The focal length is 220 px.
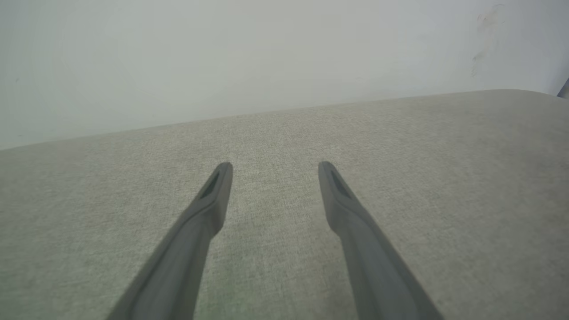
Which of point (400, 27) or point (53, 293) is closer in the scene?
point (53, 293)

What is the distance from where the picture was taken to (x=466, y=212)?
14.7 centimetres

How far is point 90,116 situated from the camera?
43.6 centimetres

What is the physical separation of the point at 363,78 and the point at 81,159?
54.5 centimetres

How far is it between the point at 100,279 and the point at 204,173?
0.320ft

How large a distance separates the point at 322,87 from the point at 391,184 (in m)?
0.391

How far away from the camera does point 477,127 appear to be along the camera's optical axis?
25.1 cm

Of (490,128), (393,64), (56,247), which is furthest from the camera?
(393,64)

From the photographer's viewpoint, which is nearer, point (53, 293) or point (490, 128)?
point (53, 293)

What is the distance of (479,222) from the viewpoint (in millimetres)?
140

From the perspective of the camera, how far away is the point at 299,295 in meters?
0.107

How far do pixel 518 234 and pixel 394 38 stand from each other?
1.617 feet

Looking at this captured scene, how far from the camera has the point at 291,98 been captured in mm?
514

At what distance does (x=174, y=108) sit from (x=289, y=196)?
40.6 cm

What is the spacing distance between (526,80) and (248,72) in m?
0.878

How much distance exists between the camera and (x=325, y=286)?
11.1 cm

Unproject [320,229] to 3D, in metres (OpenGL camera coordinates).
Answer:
(0.023, -0.050, -0.139)

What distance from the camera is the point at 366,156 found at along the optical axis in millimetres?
204

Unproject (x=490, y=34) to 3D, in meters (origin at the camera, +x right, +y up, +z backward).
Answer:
(0.540, 0.308, -0.541)

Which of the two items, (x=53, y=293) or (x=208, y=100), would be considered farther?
(x=208, y=100)

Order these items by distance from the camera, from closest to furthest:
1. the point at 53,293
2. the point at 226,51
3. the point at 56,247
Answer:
the point at 53,293 → the point at 56,247 → the point at 226,51

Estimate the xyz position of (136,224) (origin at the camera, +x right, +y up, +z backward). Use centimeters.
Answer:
(-10.1, -5.0, -14.5)

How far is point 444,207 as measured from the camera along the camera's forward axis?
0.494ft
